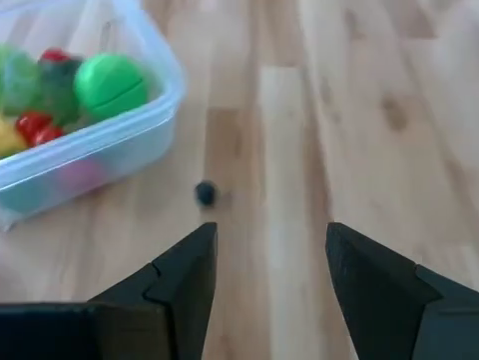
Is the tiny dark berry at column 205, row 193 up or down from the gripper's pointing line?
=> Down
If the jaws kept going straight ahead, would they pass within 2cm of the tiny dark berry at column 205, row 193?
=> No
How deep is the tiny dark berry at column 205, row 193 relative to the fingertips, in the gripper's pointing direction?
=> Approx. 10.0cm
